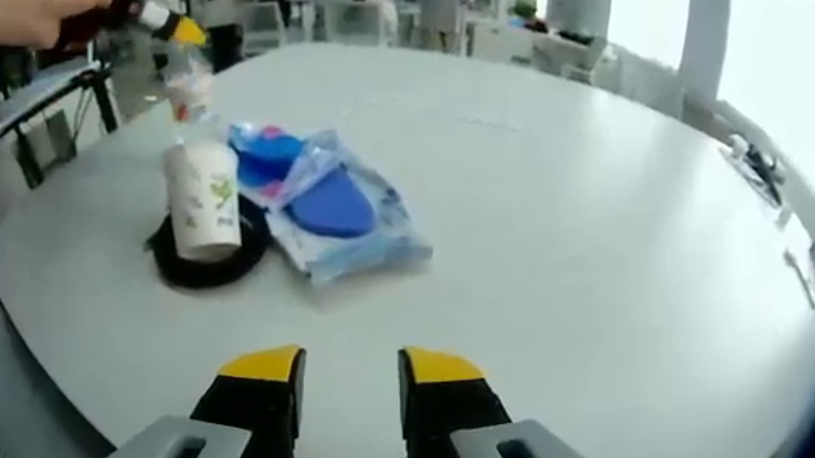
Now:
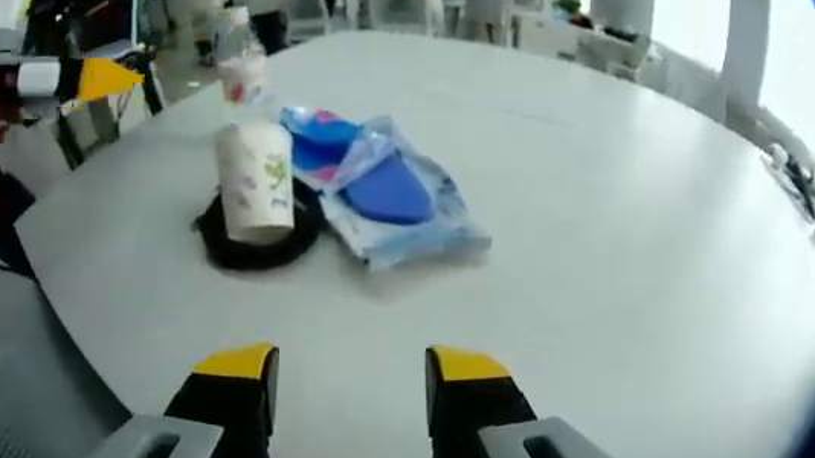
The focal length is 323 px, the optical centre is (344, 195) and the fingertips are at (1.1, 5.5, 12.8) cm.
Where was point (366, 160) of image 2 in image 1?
[309, 175]
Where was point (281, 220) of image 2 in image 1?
[227, 238]
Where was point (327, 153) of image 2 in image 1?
[272, 170]
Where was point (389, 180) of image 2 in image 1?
[334, 194]
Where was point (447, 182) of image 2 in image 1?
[391, 193]
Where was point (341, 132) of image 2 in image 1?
[286, 147]
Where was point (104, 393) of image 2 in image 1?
[73, 414]
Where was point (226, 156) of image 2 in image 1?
[174, 176]
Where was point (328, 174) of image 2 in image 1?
[273, 191]
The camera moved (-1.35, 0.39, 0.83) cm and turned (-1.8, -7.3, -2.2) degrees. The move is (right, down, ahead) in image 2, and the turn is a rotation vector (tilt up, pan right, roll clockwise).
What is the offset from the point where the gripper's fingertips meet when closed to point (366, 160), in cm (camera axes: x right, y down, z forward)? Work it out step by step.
In image 1: (309, 175)
Lens distortion: small
Without the rotation = (309, 175) rotated by (1.8, 7.3, 2.2) degrees = (351, 164)
Shift in x = 351 - 366 = -15 px
Pixels from centre = 351 - 344 = 7 px
Depth = (focal length * move right - pixels from centre * move ahead) / shift = (323 * (-1.35) - 7 * 0.83) / (-15) = (-436.05 - 5.81) / (-15) = -441.86 / (-15) = 29.5 cm
Right of the camera = (x - centre x) * depth / focal length = (366 - 344) * 29.5 / 323 = 2.0 cm
Down from the camera = (y - centre y) * depth / focal length = (160 - 195) * 29.5 / 323 = -3.2 cm
From the fingertips = (right, down, depth) - fingertips = (2.0, -3.2, 29.5) - (1.1, 5.5, 12.8) = (0.9, -8.7, 16.7) cm
Between the fingers? no
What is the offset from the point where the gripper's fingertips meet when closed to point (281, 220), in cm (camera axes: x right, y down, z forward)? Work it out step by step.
In image 1: (227, 238)
Lens distortion: too large to triangulate
Estimated depth: about 23.4 cm
Right of the camera = (x - centre x) * depth / focal length = (281 - 344) * 23.4 / 323 = -4.6 cm
Down from the camera = (y - centre y) * depth / focal length = (220 - 195) * 23.4 / 323 = 1.8 cm
From the fingertips = (right, down, depth) - fingertips = (-4.6, 1.8, 23.4) - (1.1, 5.5, 12.8) = (-5.7, -3.7, 10.6) cm
Between the fingers? no
